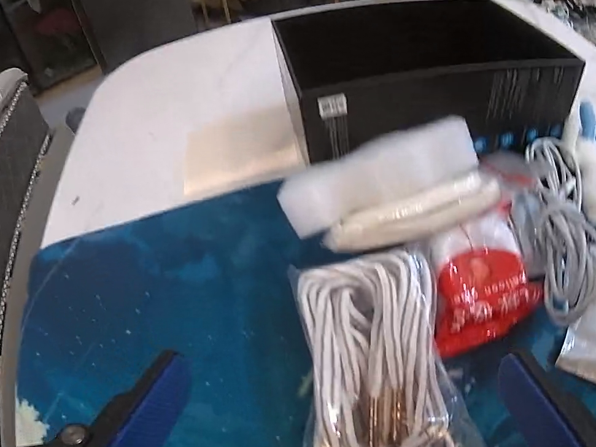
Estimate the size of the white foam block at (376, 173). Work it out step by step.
Real span ~ 10.5 cm
Endpoints: (283, 210), (471, 136)
Span in the image = sqrt((471 - 283)**2 + (210 - 136)**2) = 202 px
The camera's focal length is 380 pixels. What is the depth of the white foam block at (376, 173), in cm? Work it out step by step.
Depth = focal length * real span / span in the image = 380 * 10.5 / 202 = 19.8 cm
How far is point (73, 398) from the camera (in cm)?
17.7
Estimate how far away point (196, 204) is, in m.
0.26
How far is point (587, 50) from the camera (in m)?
0.39
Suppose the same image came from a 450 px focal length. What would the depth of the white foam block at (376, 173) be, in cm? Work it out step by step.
Depth = focal length * real span / span in the image = 450 * 10.5 / 202 = 23.4 cm
